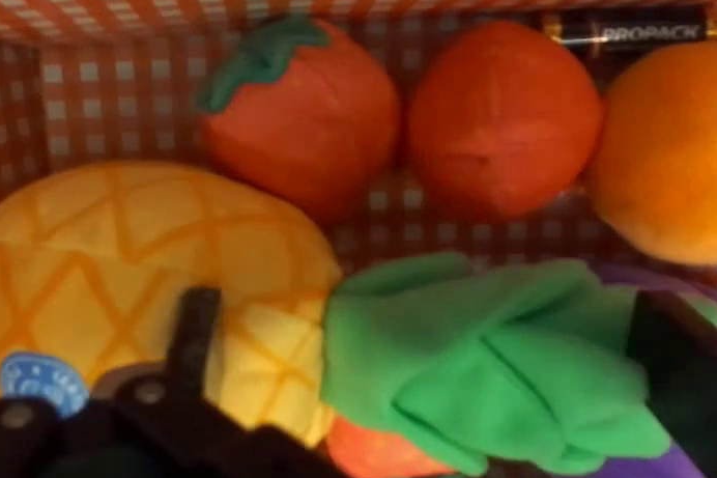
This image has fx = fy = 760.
How wide should I open the fingers to get around the orange ball at (508, 105)? (in inches) Reply in plain English.
Answer:
I'd put it at 1.8 inches.
